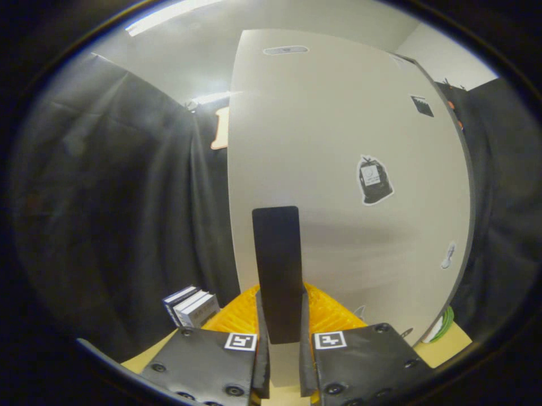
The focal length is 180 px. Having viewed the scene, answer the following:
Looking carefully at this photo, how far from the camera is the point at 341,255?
16.9 cm

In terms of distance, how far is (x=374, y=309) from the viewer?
0.530 ft

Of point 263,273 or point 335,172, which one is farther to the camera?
point 335,172

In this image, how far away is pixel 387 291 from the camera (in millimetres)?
162

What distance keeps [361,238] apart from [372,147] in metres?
0.114

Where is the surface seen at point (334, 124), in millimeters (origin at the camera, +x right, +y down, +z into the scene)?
(67, -98, 176)

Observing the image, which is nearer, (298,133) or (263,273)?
(263,273)

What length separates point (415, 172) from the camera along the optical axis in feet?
0.537

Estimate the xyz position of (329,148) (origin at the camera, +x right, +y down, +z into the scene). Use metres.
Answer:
(0.059, -0.066, 0.176)

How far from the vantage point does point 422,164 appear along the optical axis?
0.162 metres

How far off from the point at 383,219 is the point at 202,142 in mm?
963

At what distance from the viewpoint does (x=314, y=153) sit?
0.580 ft

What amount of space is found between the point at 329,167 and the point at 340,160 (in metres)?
0.015

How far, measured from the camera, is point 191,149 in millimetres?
908

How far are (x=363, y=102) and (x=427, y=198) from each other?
6.05 inches

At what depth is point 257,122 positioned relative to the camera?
0.179 metres

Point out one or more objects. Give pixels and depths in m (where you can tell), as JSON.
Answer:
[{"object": "white shoe cabinet door", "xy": [348, 146], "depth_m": 0.174}, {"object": "black upright handle", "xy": [276, 248]}]
